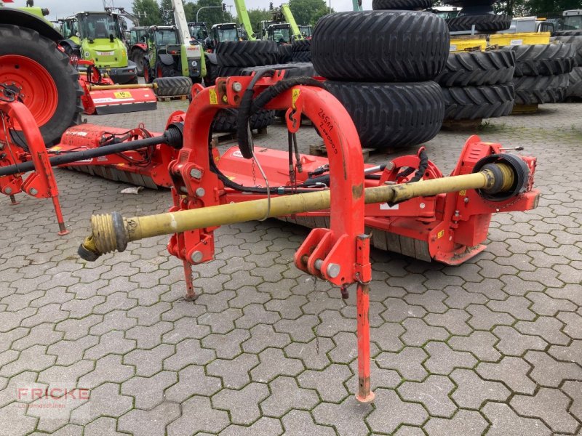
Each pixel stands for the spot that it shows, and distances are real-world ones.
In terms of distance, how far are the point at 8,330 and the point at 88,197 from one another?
8.37 ft

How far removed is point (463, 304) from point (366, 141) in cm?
304

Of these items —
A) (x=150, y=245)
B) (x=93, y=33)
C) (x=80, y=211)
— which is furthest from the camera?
(x=93, y=33)

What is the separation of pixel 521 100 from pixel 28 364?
848 centimetres

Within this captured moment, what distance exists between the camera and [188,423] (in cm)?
190

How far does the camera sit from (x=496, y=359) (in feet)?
7.13

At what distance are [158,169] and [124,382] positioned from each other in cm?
256

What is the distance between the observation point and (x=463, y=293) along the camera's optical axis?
2729mm

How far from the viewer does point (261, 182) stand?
11.8 feet

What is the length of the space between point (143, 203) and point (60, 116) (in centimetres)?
133

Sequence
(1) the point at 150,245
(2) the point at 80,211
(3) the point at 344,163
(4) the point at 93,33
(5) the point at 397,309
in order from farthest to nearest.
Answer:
(4) the point at 93,33, (2) the point at 80,211, (1) the point at 150,245, (5) the point at 397,309, (3) the point at 344,163

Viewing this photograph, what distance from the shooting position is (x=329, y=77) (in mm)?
5281

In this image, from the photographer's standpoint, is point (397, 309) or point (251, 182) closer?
point (397, 309)

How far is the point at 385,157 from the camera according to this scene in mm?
5781

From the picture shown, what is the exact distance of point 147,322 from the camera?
8.54 ft

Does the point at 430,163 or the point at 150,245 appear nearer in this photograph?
the point at 430,163

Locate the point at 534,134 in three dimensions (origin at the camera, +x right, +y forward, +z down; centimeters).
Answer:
(367, 680, -126)

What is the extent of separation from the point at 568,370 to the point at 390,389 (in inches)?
33.1

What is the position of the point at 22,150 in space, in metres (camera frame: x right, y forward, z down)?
(-2.52, 4.25, -0.64)

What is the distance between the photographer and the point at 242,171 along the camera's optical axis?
150 inches

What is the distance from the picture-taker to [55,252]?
3525mm

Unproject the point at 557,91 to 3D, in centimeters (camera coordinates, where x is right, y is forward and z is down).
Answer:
(458, 776, -218)

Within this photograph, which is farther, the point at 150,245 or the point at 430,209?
the point at 150,245
